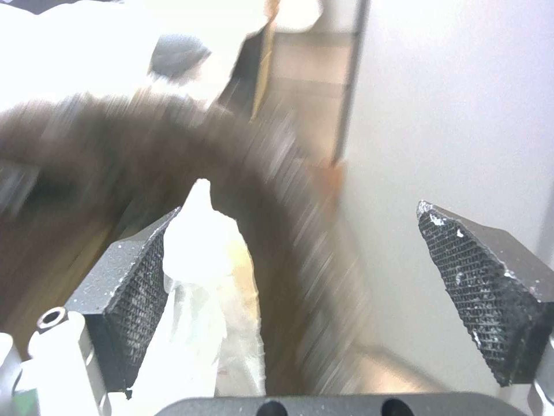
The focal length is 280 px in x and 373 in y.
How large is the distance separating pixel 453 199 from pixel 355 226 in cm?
26.6

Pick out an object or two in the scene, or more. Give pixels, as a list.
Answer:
- white scrap [201,271]

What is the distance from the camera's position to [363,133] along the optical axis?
846 mm

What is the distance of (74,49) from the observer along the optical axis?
57.2cm

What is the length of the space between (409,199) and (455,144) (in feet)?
0.493

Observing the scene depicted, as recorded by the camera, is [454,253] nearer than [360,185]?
Yes

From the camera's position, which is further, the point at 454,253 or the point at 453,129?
the point at 453,129

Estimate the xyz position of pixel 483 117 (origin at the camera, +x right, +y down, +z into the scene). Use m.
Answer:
(0.494, -0.163, 0.667)

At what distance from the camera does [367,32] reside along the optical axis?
82.7 cm

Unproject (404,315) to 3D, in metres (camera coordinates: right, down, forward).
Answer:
(0.363, 0.232, 0.796)

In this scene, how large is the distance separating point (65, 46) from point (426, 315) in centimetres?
97.9

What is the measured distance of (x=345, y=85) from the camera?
2.875 ft

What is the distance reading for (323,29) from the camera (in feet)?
2.994

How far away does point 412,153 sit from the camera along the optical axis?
2.501 feet

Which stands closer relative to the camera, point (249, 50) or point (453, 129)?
point (453, 129)

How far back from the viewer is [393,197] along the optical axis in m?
0.798

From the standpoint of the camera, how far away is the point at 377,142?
821 millimetres

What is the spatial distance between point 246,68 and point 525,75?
0.804m
